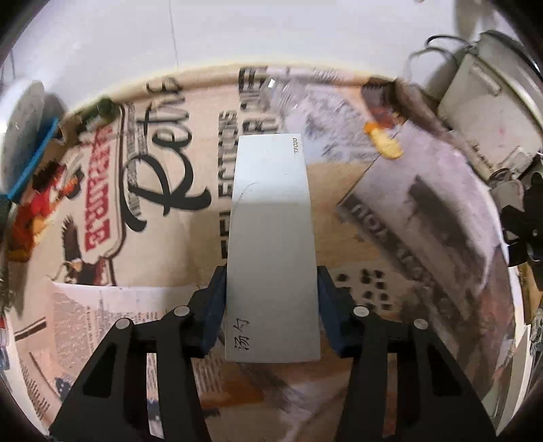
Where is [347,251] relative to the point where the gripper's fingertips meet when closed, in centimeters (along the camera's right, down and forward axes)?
(6.3, -0.8, 3.5)

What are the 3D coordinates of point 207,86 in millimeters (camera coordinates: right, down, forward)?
(-96, -199, 257)

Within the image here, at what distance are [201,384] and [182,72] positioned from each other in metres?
0.367

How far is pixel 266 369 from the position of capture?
0.119 metres

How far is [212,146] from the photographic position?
21.0 cm

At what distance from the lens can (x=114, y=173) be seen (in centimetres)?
18.6

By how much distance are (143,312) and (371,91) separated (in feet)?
1.471

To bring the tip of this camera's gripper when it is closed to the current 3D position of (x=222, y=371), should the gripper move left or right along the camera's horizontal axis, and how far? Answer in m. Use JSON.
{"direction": "left", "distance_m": 0.035}

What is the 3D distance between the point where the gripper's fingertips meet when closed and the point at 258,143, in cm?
9.3

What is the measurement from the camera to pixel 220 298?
3.67 inches

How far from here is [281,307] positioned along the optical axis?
0.324ft

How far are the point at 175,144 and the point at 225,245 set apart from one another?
13.7 cm

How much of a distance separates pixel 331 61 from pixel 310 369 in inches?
15.75

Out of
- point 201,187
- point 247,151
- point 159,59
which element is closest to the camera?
point 247,151

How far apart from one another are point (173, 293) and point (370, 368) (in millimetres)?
140

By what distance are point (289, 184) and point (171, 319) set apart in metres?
0.101

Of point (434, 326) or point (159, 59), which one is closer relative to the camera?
point (434, 326)

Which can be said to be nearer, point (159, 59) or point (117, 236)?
point (117, 236)

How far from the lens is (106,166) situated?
0.191 meters

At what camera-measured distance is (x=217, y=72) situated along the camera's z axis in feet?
0.793

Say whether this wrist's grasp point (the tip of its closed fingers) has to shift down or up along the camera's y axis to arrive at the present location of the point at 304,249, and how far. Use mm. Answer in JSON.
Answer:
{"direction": "up", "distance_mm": 19}

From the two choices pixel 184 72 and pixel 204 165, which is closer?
pixel 204 165

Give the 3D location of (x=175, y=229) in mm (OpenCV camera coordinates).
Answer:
(-81, 9, 163)

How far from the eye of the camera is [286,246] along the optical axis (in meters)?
0.113

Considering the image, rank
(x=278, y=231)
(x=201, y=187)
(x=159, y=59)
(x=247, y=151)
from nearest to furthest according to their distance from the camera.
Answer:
(x=278, y=231) → (x=247, y=151) → (x=201, y=187) → (x=159, y=59)

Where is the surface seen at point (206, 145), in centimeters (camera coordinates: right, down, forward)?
(-7.1, -8.1, 21.0)

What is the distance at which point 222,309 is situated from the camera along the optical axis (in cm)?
9.4
